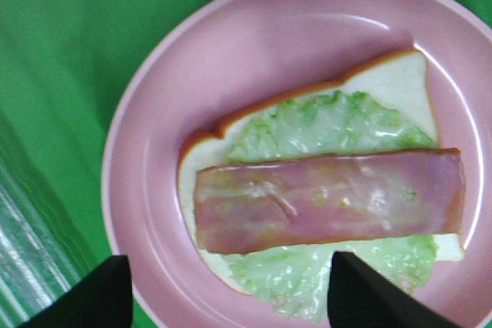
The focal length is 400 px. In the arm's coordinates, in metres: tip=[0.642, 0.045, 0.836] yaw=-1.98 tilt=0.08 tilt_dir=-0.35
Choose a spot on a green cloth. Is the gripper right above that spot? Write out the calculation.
Green cloth: at (56, 60)
Spot straight below the gripper: (226, 197)
Gap right in the image ≈ -0.088 m
Gap up in the image ≈ 0.061 m
Image right, in the arm's axes = (cos(yaw), sin(yaw)) = (cos(-1.98), sin(-1.98)) = (-0.398, -0.917)
Image up, in the arm's axes = (-sin(yaw), cos(yaw)) = (0.917, -0.398)
Move = gap right · image right + gap up · image up = -0.088 · (-0.398, -0.917) + 0.061 · (0.917, -0.398) = (0.091, 0.056) m
Goal = tip + move = (0.642, 0.045) + (0.091, 0.056) = (0.733, 0.101) m
Distance to move = √(0.091² + 0.056²) = 0.107 m
Lined up (within 0.02 m)? 0.107 ≥ 0.02, so no
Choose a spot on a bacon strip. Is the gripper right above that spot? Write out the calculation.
Bacon strip: at (327, 198)
Spot straight below the gripper: (226, 197)
Gap right in the image ≈ 0.047 m
Gap up in the image ≈ 0.002 m
Image right, in the arm's axes = (cos(yaw), sin(yaw)) = (cos(-1.98), sin(-1.98)) = (-0.398, -0.917)
Image up, in the arm's axes = (-sin(yaw), cos(yaw)) = (0.917, -0.398)
Move = gap right · image right + gap up · image up = 0.047 · (-0.398, -0.917) + 0.002 · (0.917, -0.398) = (-0.017, -0.044) m
Goal = tip + move = (0.642, 0.045) + (-0.017, -0.044) = (0.625, 0.001) m
Distance to move = √((-0.017)² + (-0.044)²) = 0.047 m
Lined up (within 0.02 m)? 0.047 ≥ 0.02, so no
